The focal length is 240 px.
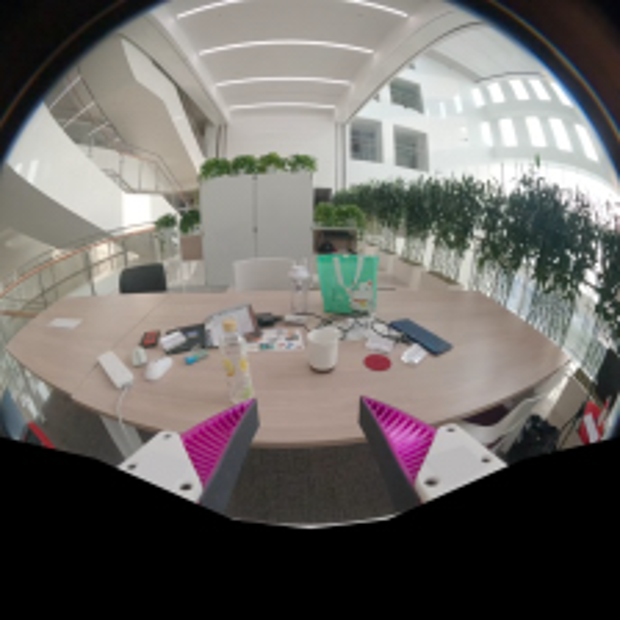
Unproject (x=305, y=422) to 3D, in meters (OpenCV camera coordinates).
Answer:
(-0.010, 0.261, 0.516)

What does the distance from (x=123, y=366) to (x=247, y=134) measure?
29.748ft

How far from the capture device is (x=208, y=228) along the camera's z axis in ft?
10.11

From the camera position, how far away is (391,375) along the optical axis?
0.67m

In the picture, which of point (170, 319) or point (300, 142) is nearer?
point (170, 319)

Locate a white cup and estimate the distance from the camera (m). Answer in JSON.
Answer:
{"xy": [325, 350], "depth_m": 0.645}

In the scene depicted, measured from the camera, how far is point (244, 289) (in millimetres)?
1475

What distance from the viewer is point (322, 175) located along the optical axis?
7490 millimetres

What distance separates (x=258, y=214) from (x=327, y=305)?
99.49 inches

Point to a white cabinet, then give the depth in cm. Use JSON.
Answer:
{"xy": [258, 214], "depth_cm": 311.1}

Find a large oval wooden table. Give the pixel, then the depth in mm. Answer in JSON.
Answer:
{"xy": [278, 397], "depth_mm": 592}

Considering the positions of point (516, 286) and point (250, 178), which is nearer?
point (516, 286)

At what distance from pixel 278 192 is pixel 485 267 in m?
2.88

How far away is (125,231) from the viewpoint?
11.500ft

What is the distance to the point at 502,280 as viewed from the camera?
2.09 meters

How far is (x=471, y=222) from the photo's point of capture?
7.954 ft

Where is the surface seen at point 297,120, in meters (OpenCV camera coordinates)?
(-0.458, -6.740, 6.694)

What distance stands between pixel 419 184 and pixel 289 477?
4147 millimetres

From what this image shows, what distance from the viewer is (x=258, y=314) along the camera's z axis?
1.01m

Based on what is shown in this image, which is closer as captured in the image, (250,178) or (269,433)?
(269,433)
